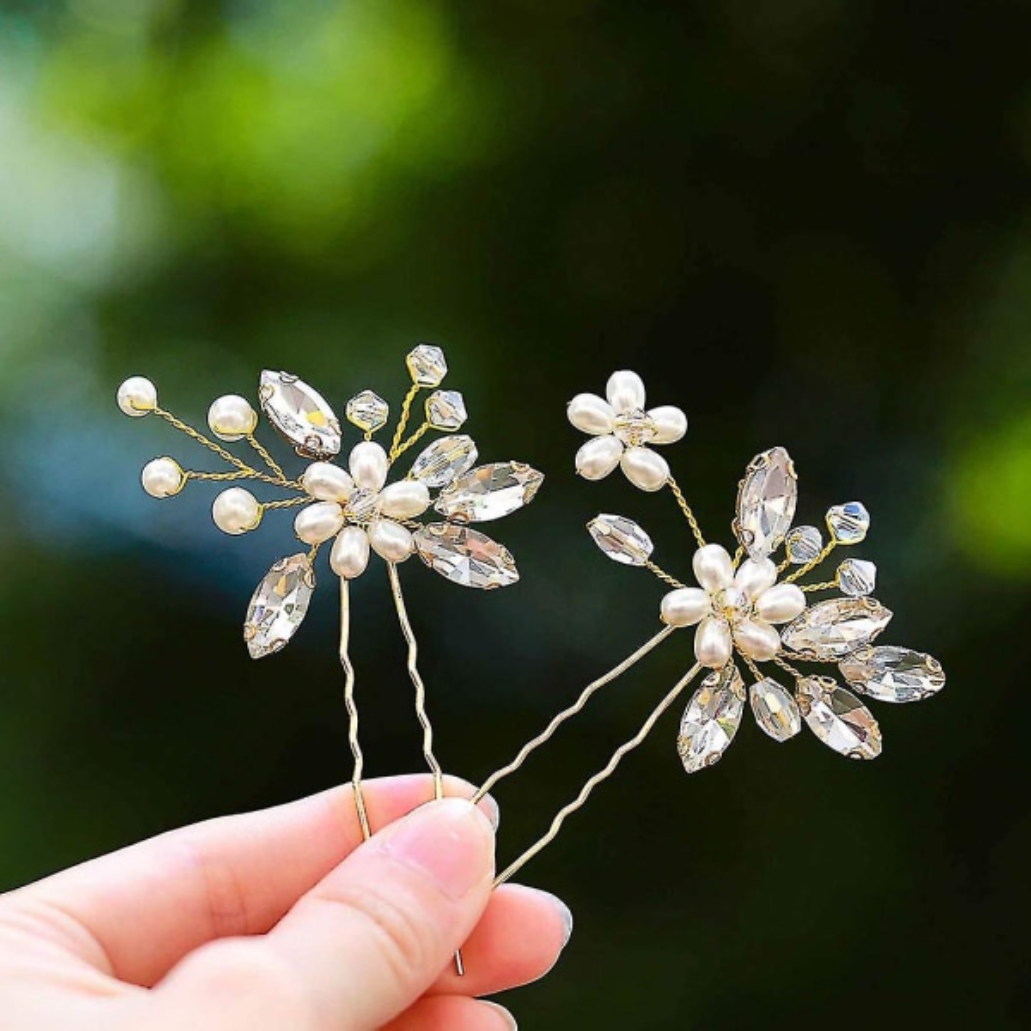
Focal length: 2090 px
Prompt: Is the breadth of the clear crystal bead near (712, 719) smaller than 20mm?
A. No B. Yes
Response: B

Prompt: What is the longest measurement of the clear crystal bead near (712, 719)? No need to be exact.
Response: 15mm.

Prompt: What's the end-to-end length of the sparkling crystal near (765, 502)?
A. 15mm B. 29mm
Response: A

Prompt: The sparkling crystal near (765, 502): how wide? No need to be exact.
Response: 8mm.

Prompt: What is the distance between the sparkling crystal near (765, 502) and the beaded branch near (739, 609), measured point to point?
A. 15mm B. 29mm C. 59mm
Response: A

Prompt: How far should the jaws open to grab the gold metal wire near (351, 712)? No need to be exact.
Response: 1mm.

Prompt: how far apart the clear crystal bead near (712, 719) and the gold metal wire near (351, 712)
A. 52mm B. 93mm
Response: A

